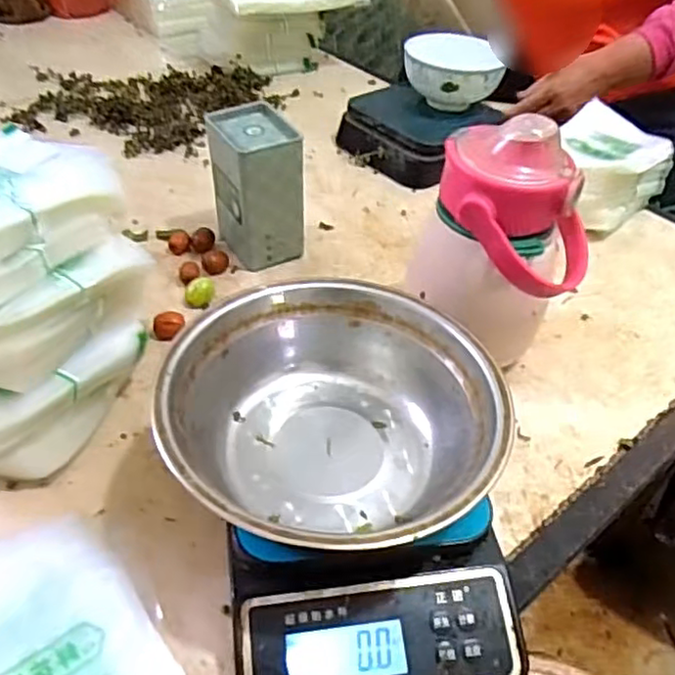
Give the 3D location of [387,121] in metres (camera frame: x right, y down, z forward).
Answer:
(0.058, -0.247, 0.756)

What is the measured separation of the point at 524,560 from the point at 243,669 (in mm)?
188

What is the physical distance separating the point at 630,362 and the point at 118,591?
0.429 metres

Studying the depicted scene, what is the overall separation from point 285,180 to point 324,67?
1.635 feet

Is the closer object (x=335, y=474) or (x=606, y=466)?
(x=335, y=474)

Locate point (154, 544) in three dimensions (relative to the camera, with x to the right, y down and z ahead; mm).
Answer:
(-110, 124, 396)

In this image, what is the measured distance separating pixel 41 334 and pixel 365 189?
436 mm

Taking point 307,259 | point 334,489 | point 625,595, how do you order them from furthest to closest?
point 625,595 > point 307,259 > point 334,489

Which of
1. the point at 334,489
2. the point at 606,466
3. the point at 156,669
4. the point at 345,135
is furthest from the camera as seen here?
the point at 345,135

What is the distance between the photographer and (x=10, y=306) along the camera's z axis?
1.204ft

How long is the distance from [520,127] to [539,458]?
22.9cm

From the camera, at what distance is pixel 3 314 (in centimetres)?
36.3

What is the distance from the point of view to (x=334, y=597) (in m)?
0.353

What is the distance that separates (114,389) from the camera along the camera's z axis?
1.564 ft

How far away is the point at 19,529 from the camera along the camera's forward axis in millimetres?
398

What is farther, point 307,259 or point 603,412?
point 307,259

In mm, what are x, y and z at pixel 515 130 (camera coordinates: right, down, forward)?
(117, -137, 436)

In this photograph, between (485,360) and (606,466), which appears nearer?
(485,360)

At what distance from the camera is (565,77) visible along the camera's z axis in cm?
86.9

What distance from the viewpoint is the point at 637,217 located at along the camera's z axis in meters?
0.719

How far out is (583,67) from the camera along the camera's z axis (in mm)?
866

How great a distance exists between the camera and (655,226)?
710 mm

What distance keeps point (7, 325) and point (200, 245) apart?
0.274 m
